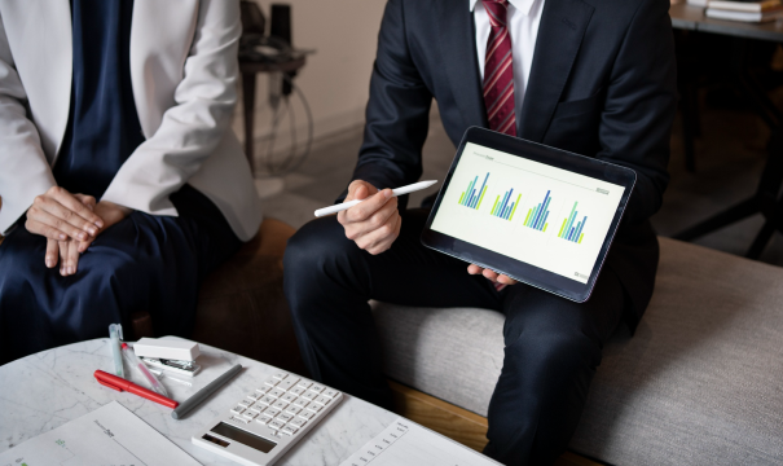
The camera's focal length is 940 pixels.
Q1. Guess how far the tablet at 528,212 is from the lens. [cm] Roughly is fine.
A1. ~134 cm

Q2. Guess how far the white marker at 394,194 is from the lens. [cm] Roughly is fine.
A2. ~125 cm

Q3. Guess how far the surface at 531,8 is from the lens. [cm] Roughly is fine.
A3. ~145 cm

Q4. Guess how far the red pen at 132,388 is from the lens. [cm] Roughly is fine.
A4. ~119 cm

